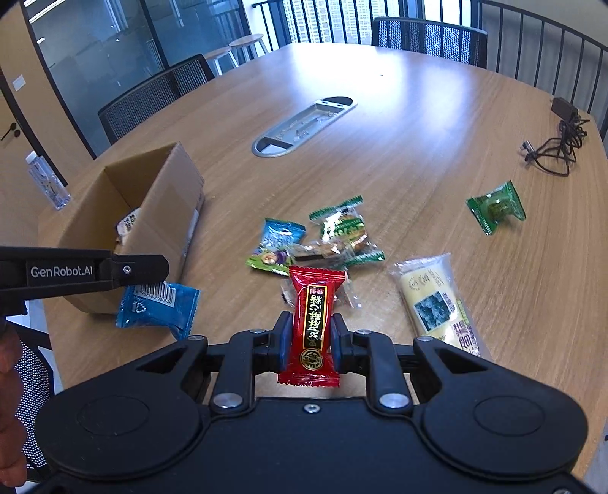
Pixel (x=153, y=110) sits 0.816 m from the camera.
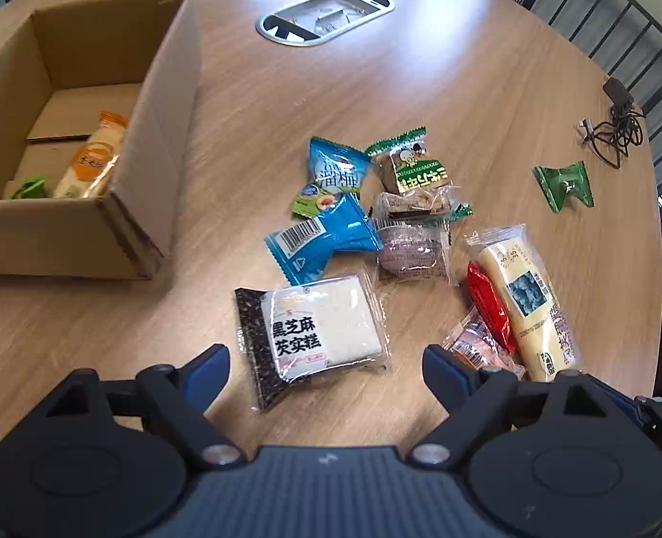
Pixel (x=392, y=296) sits 0.241 m from the camera.
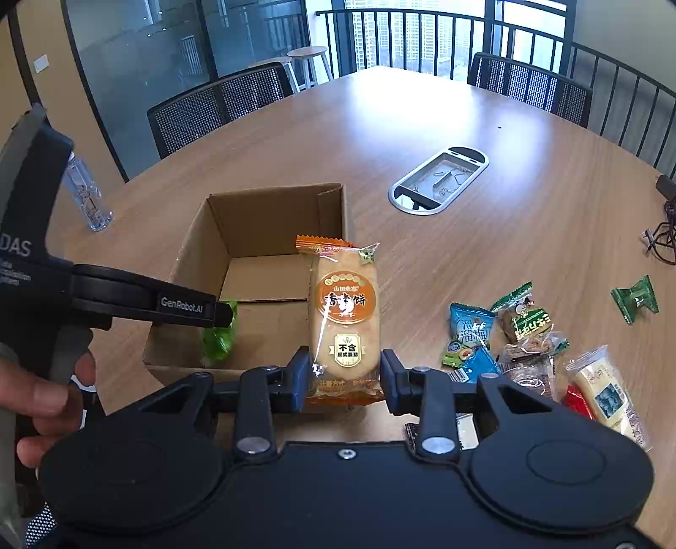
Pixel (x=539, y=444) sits 0.051 m from the camera.
